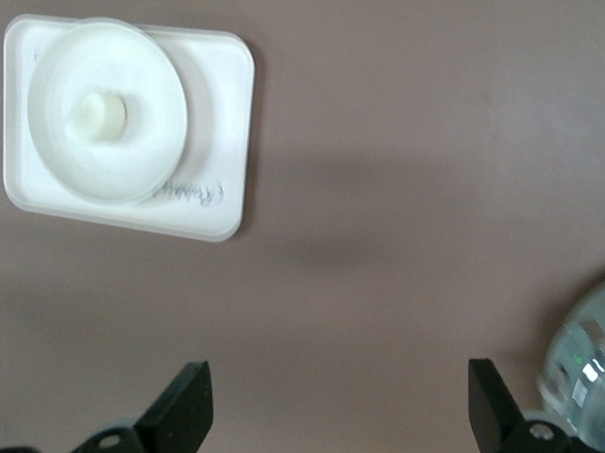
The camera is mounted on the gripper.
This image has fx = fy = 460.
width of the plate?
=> 190 mm.
